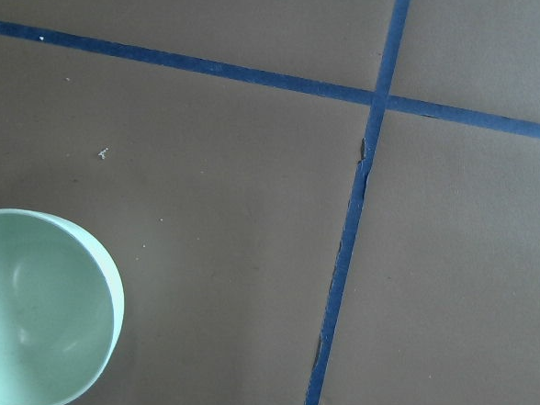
The distance from the camera to the spot at x=9, y=260 is thirty-two centimetres.
The estimated depth of the spot at x=209, y=107 from the camera is thirty-one centimetres.
The camera sees the spot at x=241, y=230 at a depth of thirty-two centimetres.
The spot at x=523, y=101 has a depth from the camera of twenty-nine centimetres.
The scene depth at the spot at x=188, y=208 is thirty-two centimetres.
The spot at x=56, y=230 has a depth from the camera of thirty-one centimetres.
From where the picture was taken, the spot at x=185, y=99 is about thirty-one centimetres away.
